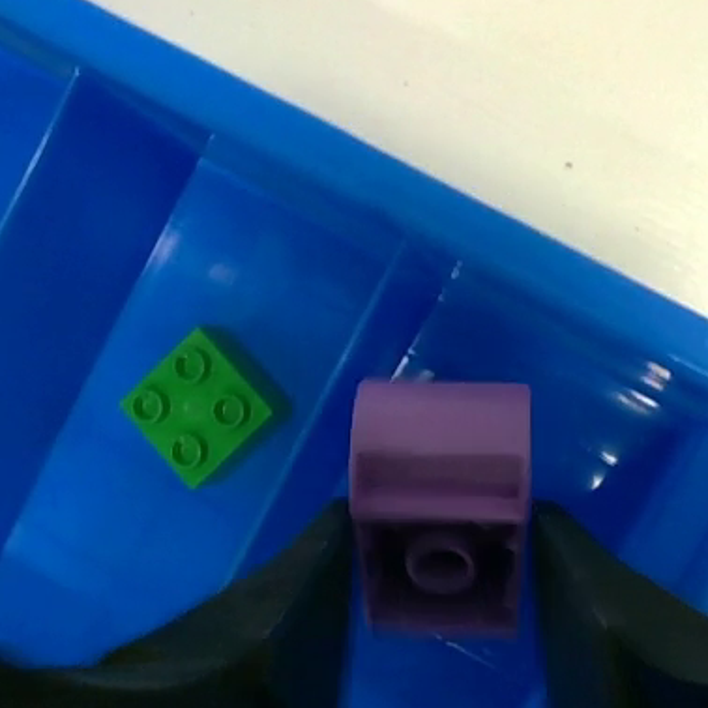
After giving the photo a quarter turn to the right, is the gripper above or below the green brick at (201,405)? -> Below
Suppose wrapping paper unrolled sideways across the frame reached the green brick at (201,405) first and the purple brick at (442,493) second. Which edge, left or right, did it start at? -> Left
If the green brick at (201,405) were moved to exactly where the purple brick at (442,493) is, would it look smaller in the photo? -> No
